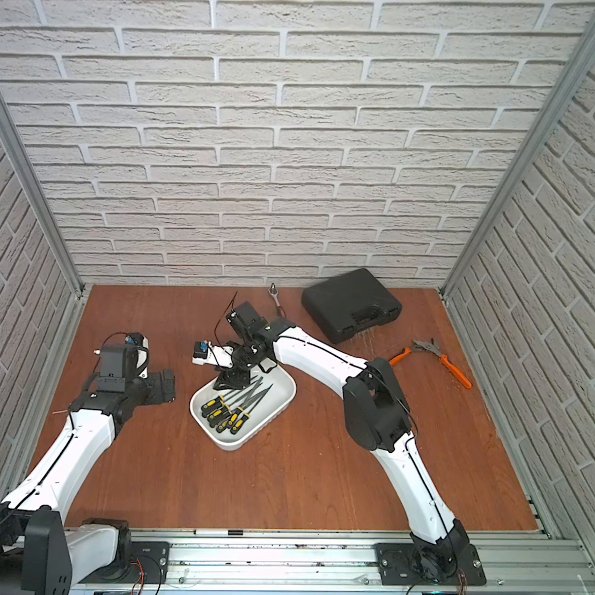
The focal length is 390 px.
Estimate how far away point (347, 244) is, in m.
1.151
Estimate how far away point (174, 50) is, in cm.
76.8
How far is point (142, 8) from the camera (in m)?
0.718
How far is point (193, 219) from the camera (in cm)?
108.3
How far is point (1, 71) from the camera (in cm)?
80.0
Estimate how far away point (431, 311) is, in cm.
118.1
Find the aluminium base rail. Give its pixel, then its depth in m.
(275, 578), 0.752 m
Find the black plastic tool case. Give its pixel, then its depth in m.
(343, 307), 1.139 m
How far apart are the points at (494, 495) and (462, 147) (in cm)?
79.7
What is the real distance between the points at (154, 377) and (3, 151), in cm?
64.0
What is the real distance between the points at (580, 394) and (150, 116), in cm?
107.3
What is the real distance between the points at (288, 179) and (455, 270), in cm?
60.7
